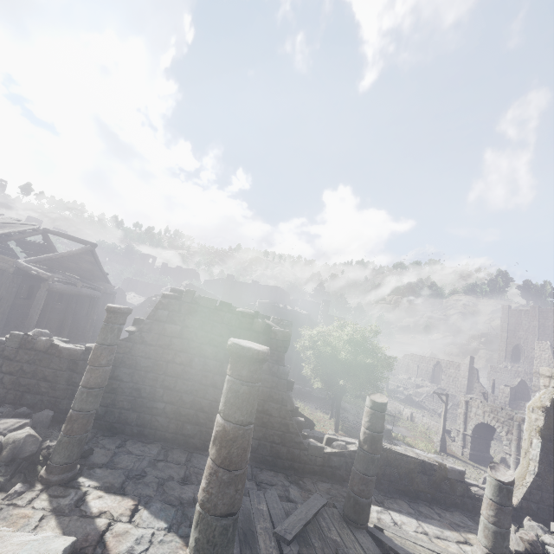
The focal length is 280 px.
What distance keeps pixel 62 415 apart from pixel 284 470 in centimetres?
722

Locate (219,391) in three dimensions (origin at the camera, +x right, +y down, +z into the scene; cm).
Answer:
(-193, 384, 927)

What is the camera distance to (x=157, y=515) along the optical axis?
18.9ft

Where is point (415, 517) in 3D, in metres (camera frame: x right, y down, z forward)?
(4.14, 7.16, 8.26)

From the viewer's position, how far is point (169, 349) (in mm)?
9336

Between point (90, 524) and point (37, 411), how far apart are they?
17.2 feet

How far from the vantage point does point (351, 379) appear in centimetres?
1878

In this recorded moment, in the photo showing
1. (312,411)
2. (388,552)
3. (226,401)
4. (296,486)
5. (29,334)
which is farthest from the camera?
(312,411)

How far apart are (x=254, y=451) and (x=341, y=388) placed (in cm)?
1365

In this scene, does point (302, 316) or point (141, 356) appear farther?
point (302, 316)

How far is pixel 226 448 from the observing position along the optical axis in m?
3.38

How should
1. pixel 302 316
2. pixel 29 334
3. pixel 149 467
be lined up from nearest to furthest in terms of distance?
pixel 149 467
pixel 29 334
pixel 302 316

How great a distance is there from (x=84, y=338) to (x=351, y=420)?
23.4 metres

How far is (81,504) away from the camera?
5602mm

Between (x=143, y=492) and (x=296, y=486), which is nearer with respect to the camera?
(x=143, y=492)

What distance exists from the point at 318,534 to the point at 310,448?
3.15 m

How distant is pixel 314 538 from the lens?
236 inches

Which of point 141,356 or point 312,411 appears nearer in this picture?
point 141,356

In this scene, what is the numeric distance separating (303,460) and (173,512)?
466 cm

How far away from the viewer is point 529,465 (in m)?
10.2

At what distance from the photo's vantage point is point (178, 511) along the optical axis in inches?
238

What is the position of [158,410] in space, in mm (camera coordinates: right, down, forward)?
(-3826, 4330, 8969)

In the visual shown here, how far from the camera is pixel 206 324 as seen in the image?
9.62 m
